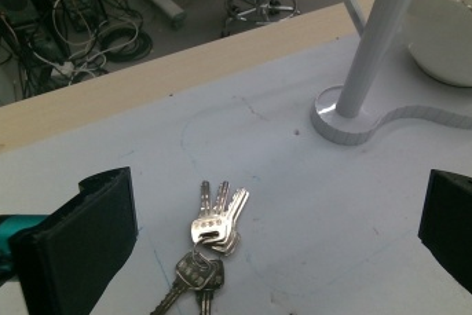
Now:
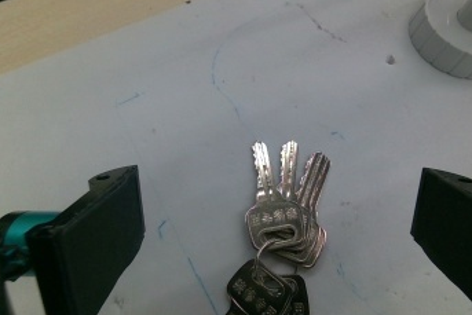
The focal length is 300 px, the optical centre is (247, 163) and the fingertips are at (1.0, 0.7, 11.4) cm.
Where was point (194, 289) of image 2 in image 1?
[156, 268]
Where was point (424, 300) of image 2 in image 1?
[299, 278]
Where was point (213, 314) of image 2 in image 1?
[166, 282]
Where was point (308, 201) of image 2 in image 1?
[231, 215]
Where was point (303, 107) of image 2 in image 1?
[236, 161]
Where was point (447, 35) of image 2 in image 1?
[327, 118]
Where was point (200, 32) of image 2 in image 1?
[176, 113]
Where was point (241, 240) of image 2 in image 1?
[188, 239]
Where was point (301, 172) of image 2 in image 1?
[229, 199]
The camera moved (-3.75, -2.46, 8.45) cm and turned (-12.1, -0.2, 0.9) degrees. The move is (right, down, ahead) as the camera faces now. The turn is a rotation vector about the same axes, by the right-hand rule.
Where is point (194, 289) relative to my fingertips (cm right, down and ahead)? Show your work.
Same point in image 1: (156, 268)
Lens distortion: small
Without the rotation = (156, 268) rotated by (12.1, 0.2, -0.9) degrees = (163, 202)
Disparity in y = 202 - 289 = -87 px
Pixels from centre = 202 - 163 = 39 px
Depth = (focal length * move down - pixels from centre * move ahead) / disparity = (300 * (-2.46) - 39 * 8.45) / (-87) = (-738 - 329.55) / (-87) = -1067.55 / (-87) = 12.3 cm
Right of the camera = (x - centre x) * depth / focal length = (194 - 247) * 12.3 / 300 = -2.2 cm
Down from the camera = (y - centre y) * depth / focal length = (289 - 163) * 12.3 / 300 = 5.2 cm
From the fingertips = (right, down, depth) - fingertips = (-2.2, 5.2, 12.3) - (1.0, 0.7, 11.4) = (-3.2, 4.5, 0.9) cm
Between the fingers? no
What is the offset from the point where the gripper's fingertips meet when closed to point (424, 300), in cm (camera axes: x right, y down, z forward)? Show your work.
Same point in image 1: (299, 278)
Lens distortion: small
Without the rotation = (299, 278) rotated by (12.1, 0.2, -0.9) degrees = (298, 209)
Disparity in x = 298 - 424 = -126 px
Pixels from centre = 298 - 247 = 51 px
Depth = (focal length * move right - pixels from centre * move ahead) / disparity = (300 * (-3.75) - 51 * 8.45) / (-126) = (-1125 - 430.95) / (-126) = -1555.95 / (-126) = 12.3 cm
Right of the camera = (x - centre x) * depth / focal length = (424 - 247) * 12.3 / 300 = 7.3 cm
Down from the camera = (y - centre y) * depth / focal length = (300 - 163) * 12.3 / 300 = 5.6 cm
From the fingertips = (right, down, depth) - fingertips = (7.3, 5.6, 12.3) - (1.0, 0.7, 11.4) = (6.3, 4.9, 0.9) cm
Between the fingers? no
